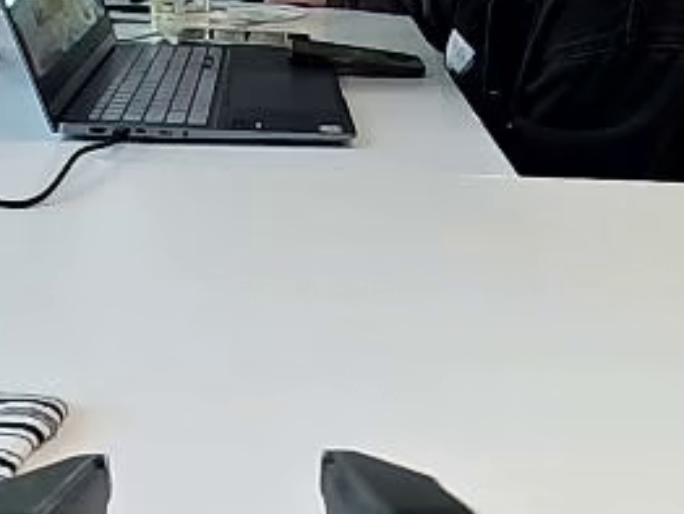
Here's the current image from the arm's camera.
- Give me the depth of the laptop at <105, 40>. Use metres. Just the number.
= 0.890
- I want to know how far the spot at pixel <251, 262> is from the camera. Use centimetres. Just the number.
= 47.6
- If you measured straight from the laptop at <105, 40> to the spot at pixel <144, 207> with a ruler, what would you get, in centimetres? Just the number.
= 42.3
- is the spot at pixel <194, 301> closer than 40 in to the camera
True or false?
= true
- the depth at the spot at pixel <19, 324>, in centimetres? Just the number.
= 38.6
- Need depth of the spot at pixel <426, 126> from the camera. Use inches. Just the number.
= 30.3
